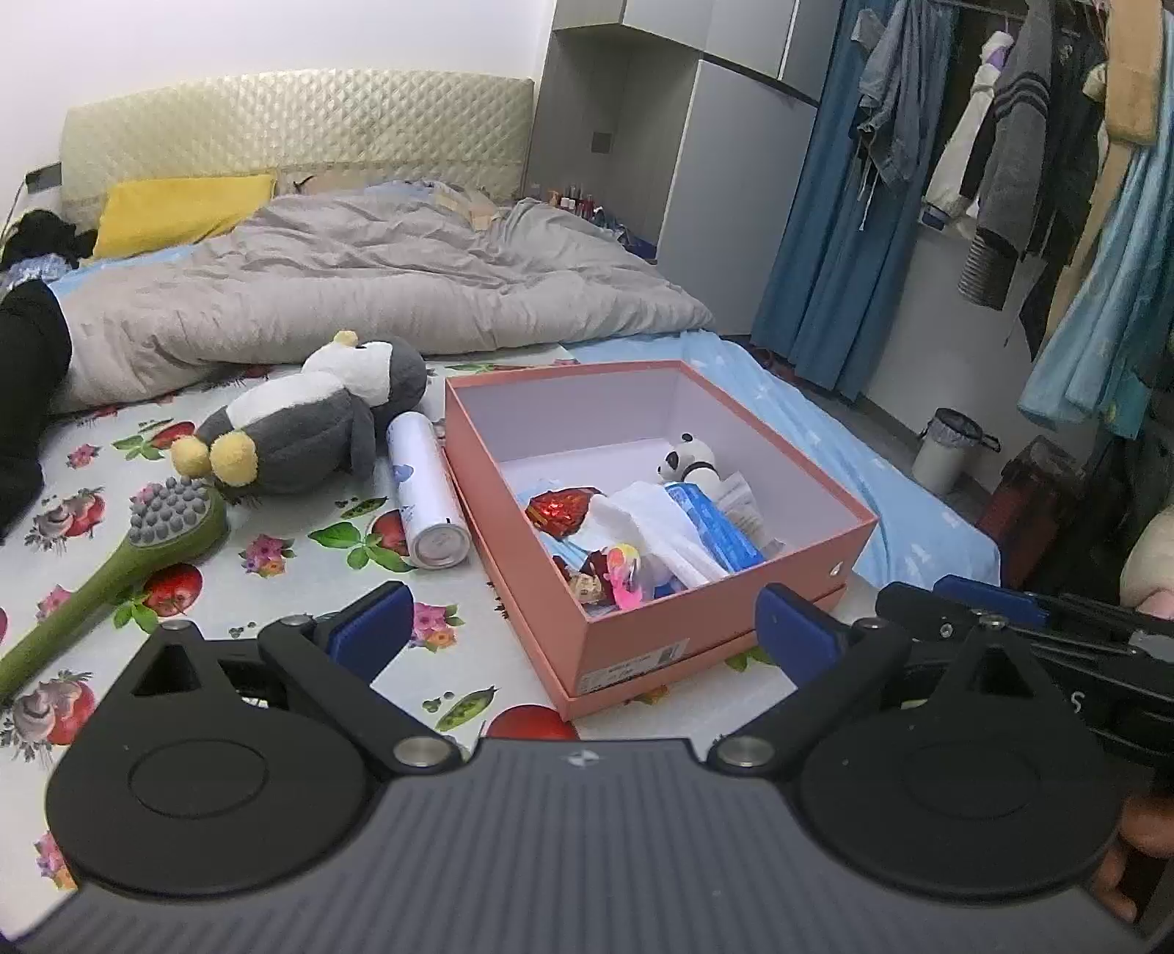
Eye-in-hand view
Of the grey duvet seen at (382, 279) and the pink box seen at (734, 632), the lower depth value goes to the pink box.
The physical width of the white spray can seen at (430, 500) comes out to 59 mm.
Of the small panda toy seen at (688, 456) and the big penguin plush seen at (309, 419), the lower depth value goes to the big penguin plush.
By my estimate, the white spray can seen at (430, 500) is 506 mm from the camera.
The big penguin plush seen at (309, 419) and the pink box seen at (734, 632) sit about 438 mm from each other.
